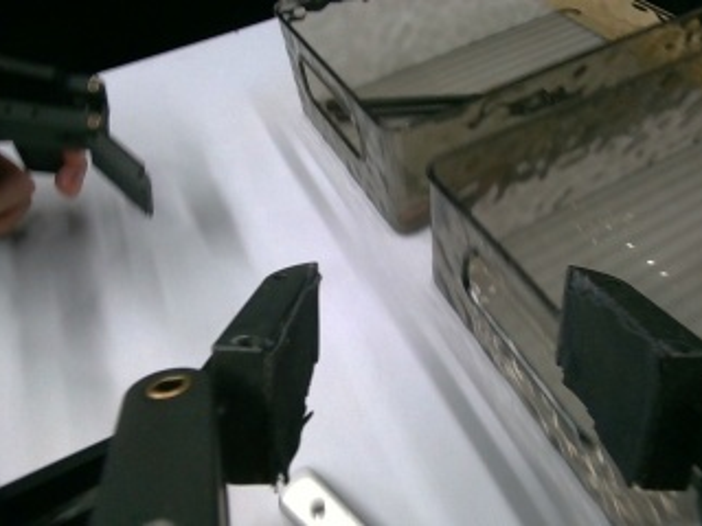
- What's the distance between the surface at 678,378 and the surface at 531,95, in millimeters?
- 200 millimeters.
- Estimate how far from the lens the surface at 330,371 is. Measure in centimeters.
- 23.1 centimeters.
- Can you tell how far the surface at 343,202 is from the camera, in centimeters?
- 29.8 centimeters.
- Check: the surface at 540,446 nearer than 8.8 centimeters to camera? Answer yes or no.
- No.
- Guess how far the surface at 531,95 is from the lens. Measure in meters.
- 0.232 meters.
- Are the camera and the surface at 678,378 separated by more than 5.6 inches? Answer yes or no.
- No.
